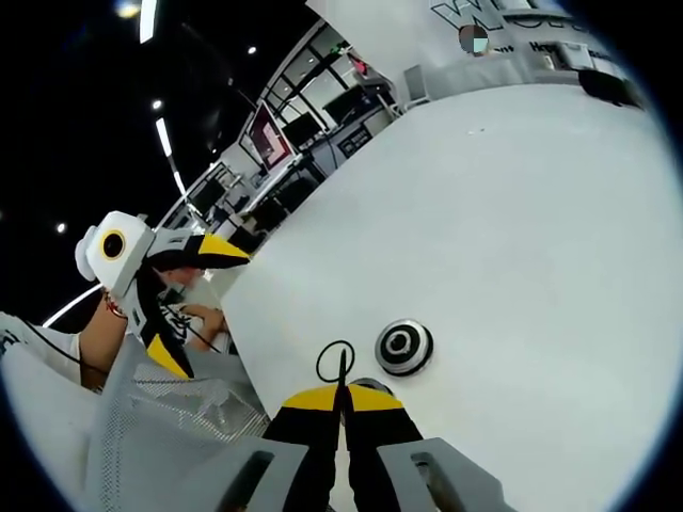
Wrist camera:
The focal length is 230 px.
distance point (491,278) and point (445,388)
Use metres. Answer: about 0.097 m
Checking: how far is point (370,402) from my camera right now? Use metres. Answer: about 0.082 m
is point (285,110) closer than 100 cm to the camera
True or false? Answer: false
